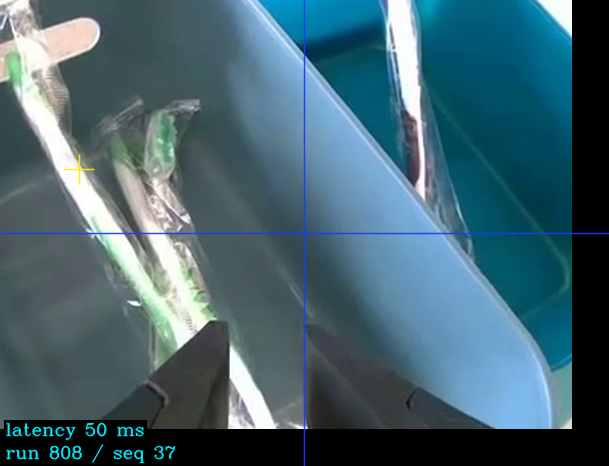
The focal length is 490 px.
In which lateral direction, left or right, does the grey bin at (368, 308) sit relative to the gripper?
Right
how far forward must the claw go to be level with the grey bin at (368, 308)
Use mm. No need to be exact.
75 mm
